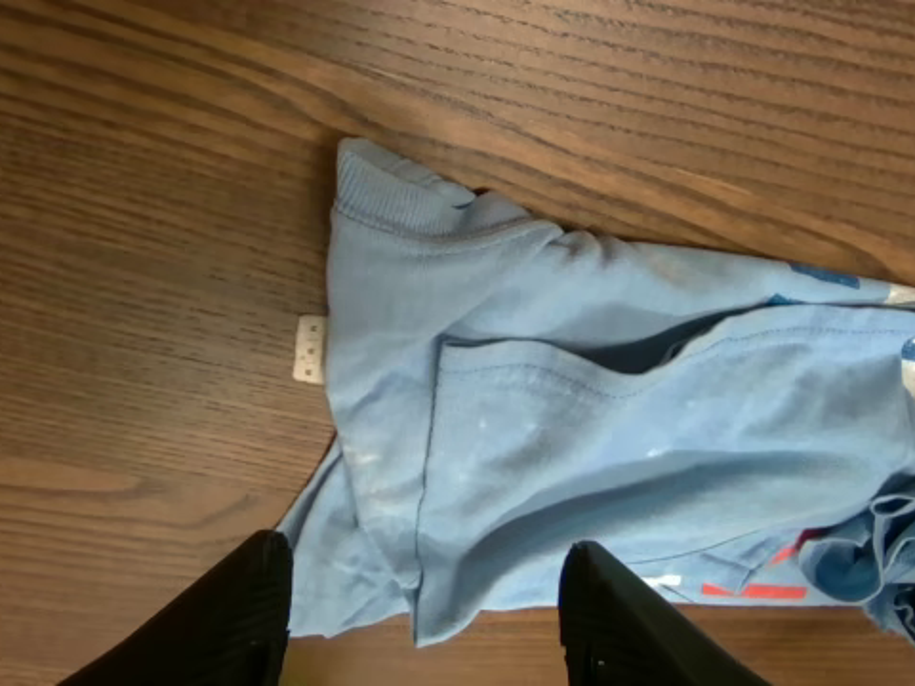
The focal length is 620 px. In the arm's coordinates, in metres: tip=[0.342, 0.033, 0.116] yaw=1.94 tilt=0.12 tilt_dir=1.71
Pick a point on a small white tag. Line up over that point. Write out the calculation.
Small white tag: at (311, 324)
Where the gripper would land: (384, 271)
Gap right in the image ≈ -0.026 m
Gap up in the image ≈ -0.019 m
Image right, in the arm's axes = (cos(yaw), sin(yaw)) = (cos(1.94), sin(1.94)) = (-0.361, 0.933)
Image up, in the arm's axes = (-sin(yaw), cos(yaw)) = (-0.933, -0.361)
Move = gap right × image right + gap up × image up = -0.026 × (-0.361, 0.933) + (-0.019) × (-0.933, -0.361) = (0.027, -0.017) m
Goal = tip + move = (0.342, 0.033) + (0.027, -0.017) = (0.369, 0.016) m
Length of the move = √(0.027² + (-0.017)²) = 0.032 m
Lined up to begin with (within 0.02 m)? 0.032 ≥ 0.02, so no
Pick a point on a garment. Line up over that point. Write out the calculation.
Garment: at (715, 410)
Where the gripper would land: (384, 271)
Gap right in the image ≈ 0.120 m
Gap up in the image ≈ -0.053 m
Image right, in the arm's axes = (cos(yaw), sin(yaw)) = (cos(1.94), sin(1.94)) = (-0.361, 0.933)
Image up, in the arm's axes = (-sin(yaw), cos(yaw)) = (-0.933, -0.361)
Move = gap right × image right + gap up × image up = 0.120 × (-0.361, 0.933) + (-0.053) × (-0.933, -0.361) = (0.006, 0.131) m
Goal = tip + move = (0.342, 0.033) + (0.006, 0.131) = (0.348, 0.164) m
Length of the move = √(0.006² + 0.131²) = 0.131 m
Lined up to begin with (within 0.02 m)? 0.131 ≥ 0.02, so no
